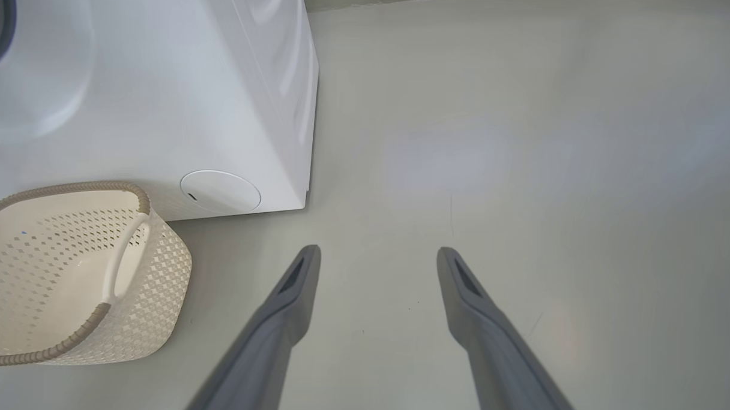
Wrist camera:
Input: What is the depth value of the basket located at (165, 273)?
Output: 36.8cm
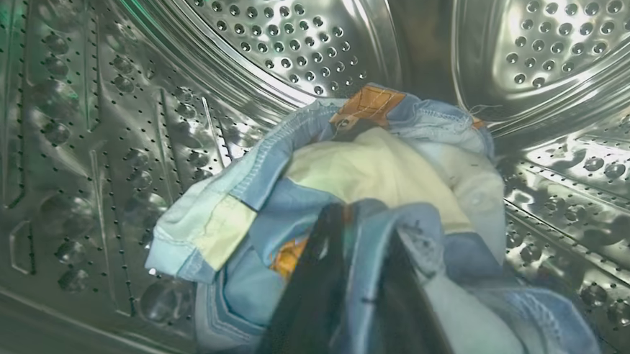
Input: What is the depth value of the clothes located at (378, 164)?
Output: 15.6cm
